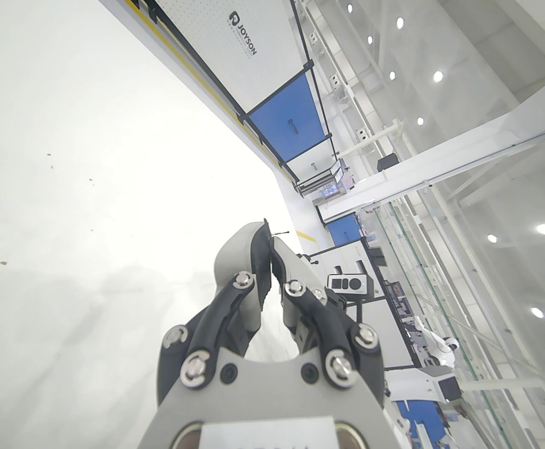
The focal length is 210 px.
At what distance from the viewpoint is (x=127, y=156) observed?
0.22m

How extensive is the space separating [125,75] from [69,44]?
0.06 m

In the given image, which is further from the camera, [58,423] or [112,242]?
[112,242]

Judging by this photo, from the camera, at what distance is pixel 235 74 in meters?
1.86

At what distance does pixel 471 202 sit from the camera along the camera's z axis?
365.6cm

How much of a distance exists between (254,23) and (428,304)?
5.72 m

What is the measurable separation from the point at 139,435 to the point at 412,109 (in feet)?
19.32

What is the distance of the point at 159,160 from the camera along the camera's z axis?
0.26m

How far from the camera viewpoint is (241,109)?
2242 mm

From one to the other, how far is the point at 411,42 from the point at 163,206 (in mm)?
5528

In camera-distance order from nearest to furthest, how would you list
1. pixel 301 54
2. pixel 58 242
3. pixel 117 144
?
pixel 58 242
pixel 117 144
pixel 301 54

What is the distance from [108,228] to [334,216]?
4443mm

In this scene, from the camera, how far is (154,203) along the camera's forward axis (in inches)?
8.84

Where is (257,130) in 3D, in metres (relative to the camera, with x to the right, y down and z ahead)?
(-0.172, -1.457, 2.588)

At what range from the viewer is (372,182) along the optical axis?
3704 mm

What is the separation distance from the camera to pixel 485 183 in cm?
327.9

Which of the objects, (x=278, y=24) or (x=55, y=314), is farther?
(x=278, y=24)

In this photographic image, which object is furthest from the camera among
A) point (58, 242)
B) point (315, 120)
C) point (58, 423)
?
point (315, 120)

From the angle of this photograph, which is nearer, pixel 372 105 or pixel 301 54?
pixel 301 54

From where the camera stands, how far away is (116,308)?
155 millimetres

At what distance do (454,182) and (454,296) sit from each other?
2461mm

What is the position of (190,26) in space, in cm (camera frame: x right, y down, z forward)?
(-62.3, -164.5, 146.7)

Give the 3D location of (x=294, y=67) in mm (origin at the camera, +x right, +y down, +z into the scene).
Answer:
(250, -1756, 1960)
